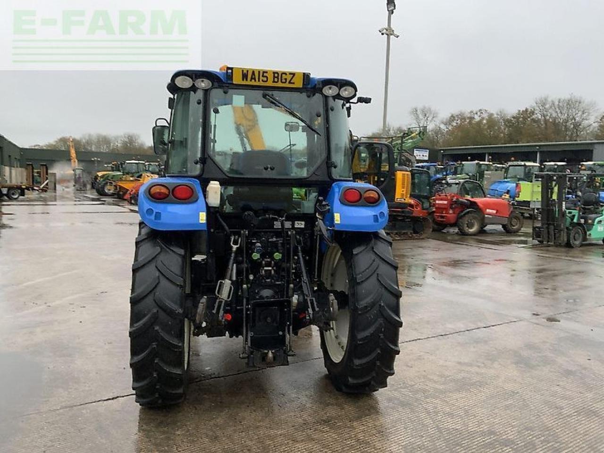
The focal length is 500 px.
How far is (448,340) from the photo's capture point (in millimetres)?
5422

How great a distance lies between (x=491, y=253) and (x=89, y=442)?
10.8 metres

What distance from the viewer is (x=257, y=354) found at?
3545 mm

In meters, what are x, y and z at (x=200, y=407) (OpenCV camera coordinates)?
(-0.75, 1.34, 3.65)

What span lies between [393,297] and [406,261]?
7.15 m

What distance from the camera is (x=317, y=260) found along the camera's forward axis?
14.2 ft

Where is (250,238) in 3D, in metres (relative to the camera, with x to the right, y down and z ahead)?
(-0.39, 0.09, 3.82)

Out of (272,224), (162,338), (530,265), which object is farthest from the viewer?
(530,265)

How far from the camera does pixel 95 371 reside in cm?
432

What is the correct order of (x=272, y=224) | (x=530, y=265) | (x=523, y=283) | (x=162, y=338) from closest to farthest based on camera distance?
(x=162, y=338) < (x=272, y=224) < (x=523, y=283) < (x=530, y=265)

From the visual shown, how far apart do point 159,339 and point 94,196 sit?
36.4 metres

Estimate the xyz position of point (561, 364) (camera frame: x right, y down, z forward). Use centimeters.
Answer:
(251, 133, 481)

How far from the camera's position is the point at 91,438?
3.22 metres

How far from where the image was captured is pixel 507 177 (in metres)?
26.4

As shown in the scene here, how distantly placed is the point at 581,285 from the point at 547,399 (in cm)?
532

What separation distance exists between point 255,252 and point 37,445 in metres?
1.87

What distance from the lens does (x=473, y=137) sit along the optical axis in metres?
55.5

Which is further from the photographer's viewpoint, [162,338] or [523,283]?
[523,283]

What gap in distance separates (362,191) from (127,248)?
8891 millimetres

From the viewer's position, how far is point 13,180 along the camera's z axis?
29.9 m

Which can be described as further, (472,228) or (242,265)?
(472,228)

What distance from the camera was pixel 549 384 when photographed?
4.31 meters

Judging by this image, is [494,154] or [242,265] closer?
[242,265]
